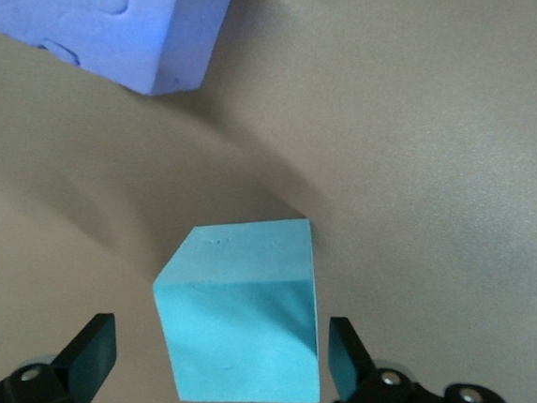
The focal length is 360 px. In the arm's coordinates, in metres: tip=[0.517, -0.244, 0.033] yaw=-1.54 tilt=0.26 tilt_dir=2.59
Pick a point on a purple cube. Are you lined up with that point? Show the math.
Purple cube: pixel (112, 21)
Spot straight below the gripper: (222, 335)
Error right in the picture: about -0.025 m
Error up in the picture: about 0.128 m
Picture right, in the arm's axes = (cos(yaw), sin(yaw)) = (cos(-1.54), sin(-1.54)) = (0.031, -1.000)
Picture up, in the arm's axes = (-sin(yaw), cos(yaw)) = (1.000, 0.031)
Move = error right * picture right + error up * picture up = -0.025 * (0.031, -1.000) + 0.128 * (1.000, 0.031) = (0.127, 0.029) m
New position = tip + move = (0.517, -0.244) + (0.127, 0.029) = (0.644, -0.215) m
Distance to move = sqrt(0.127^2 + 0.029^2) = 0.130 m
Lined up (within 0.02 m)? 0.130 >= 0.02, so no
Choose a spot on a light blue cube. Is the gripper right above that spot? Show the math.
Light blue cube: pixel (241, 339)
Spot straight below the gripper: (222, 335)
Error right in the picture: about 0.011 m
Error up in the picture: about 0.014 m
Picture right, in the arm's axes = (cos(yaw), sin(yaw)) = (cos(-1.54), sin(-1.54)) = (0.031, -1.000)
Picture up, in the arm's axes = (-sin(yaw), cos(yaw)) = (1.000, 0.031)
Move = error right * picture right + error up * picture up = 0.011 * (0.031, -1.000) + 0.014 * (1.000, 0.031) = (0.014, -0.011) m
New position = tip + move = (0.517, -0.244) + (0.014, -0.011) = (0.531, -0.255) m
Distance to move = sqrt(0.014^2 + (-0.011)^2) = 0.018 m
Lined up (within 0.02 m)? 0.018 < 0.02, so yes
